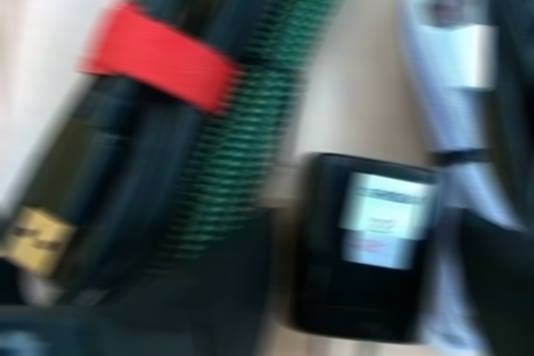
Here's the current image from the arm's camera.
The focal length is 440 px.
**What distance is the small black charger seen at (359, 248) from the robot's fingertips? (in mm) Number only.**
19

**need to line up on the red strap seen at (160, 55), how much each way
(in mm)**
47 left, 43 up

